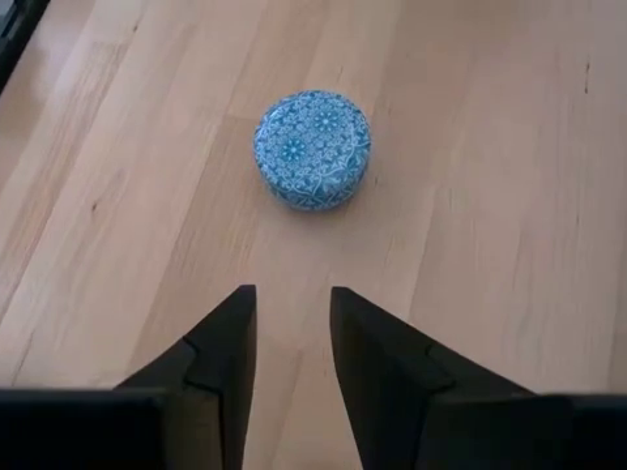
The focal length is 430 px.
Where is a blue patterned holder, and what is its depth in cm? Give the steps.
Pixel: (314, 129)
Edge pixels: (306, 92), (319, 209)
Apparent size = √((319 - 306)² + (209 - 92)²) = 118 px
Real size ≈ 6.2 cm
Distance from the camera = focal length · real size / apparent size = 430 · 6.2 / 118 = 22.6 cm
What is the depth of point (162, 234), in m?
0.256
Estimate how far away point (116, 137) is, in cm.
28.5
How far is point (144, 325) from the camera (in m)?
0.240
